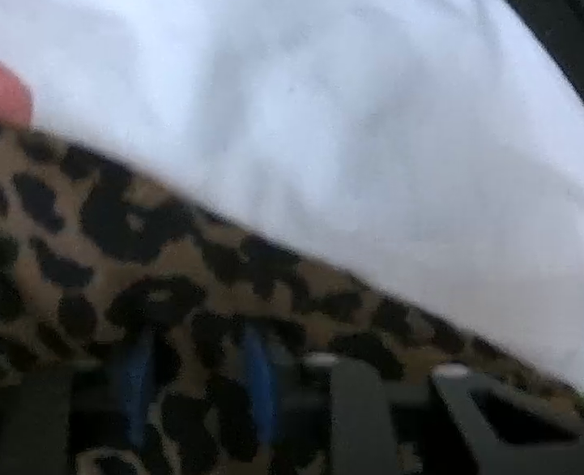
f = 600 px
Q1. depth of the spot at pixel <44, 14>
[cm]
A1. about 15.6 centimetres

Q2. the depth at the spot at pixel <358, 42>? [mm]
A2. about 178 millimetres

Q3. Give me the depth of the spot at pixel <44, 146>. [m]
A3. about 0.140 metres

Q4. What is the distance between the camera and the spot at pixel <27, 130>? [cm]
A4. about 13.9 centimetres

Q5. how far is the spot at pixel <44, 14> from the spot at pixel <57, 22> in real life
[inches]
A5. about 0.2 inches

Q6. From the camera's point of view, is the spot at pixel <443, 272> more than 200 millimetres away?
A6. no

